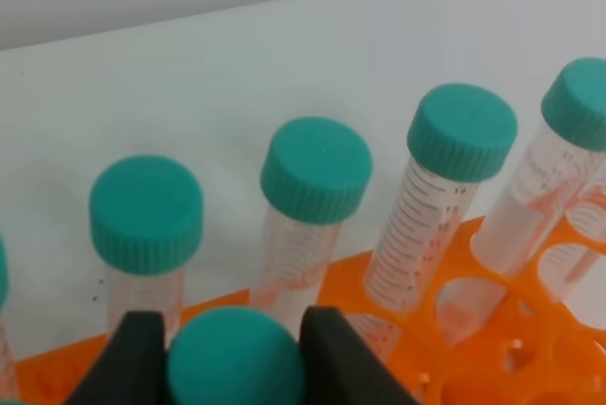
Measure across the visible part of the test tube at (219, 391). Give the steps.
True span ≈ 1.9 cm
Edge pixels: (167, 391), (303, 391)
Apparent span = 303 − 167 = 136 px
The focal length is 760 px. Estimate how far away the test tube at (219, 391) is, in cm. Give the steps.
Depth = focal length × true span / apparent span = 760 × 1.9 / 136 = 10.6 cm
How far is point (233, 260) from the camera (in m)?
0.275
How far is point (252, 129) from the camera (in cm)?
32.1
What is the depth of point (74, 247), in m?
0.272
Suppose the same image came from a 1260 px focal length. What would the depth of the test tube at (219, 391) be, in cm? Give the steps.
Depth = focal length × true span / apparent span = 1260 × 1.9 / 136 = 17.6 cm
